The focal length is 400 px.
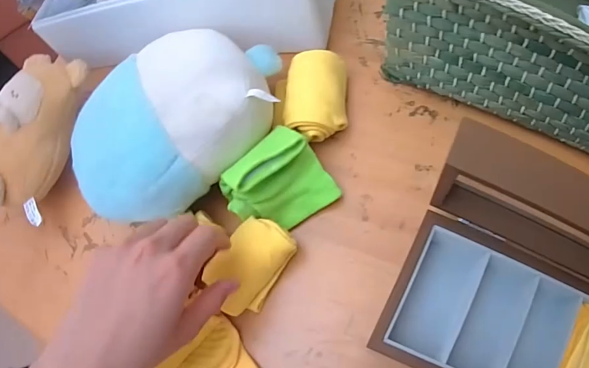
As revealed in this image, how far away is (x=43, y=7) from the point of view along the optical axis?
1.380ft

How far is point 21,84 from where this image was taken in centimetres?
41.0

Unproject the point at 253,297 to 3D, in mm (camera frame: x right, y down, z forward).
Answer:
(-37, 97, 335)

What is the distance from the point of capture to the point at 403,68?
37.7cm

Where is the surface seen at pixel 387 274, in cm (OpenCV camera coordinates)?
(8.3, 8.0, 34.4)

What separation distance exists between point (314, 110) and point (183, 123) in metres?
0.122

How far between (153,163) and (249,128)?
86mm

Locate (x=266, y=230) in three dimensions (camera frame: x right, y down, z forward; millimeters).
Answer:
(-24, 39, 332)

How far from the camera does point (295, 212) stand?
1.182 ft

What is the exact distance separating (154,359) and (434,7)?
33.4cm

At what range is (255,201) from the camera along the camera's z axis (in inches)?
13.48

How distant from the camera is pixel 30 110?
1.299 ft

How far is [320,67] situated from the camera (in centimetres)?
38.0

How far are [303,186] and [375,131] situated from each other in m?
0.098

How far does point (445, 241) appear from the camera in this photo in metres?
0.299

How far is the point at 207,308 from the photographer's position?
0.906 ft

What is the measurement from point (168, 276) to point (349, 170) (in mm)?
209
